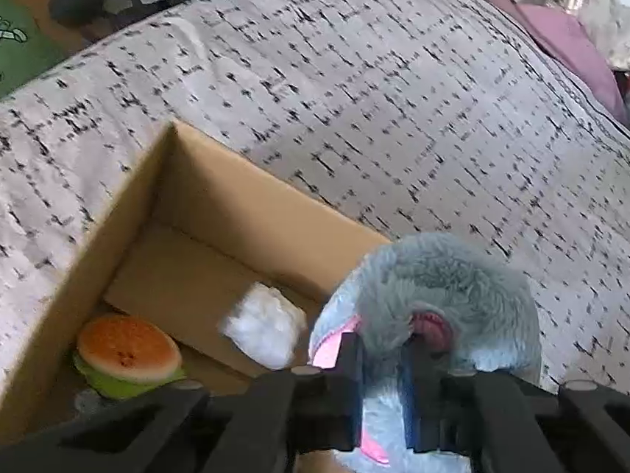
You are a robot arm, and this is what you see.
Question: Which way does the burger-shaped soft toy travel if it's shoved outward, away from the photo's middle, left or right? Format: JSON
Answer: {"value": "left"}

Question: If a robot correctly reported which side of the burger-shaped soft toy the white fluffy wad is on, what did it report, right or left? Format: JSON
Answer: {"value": "right"}

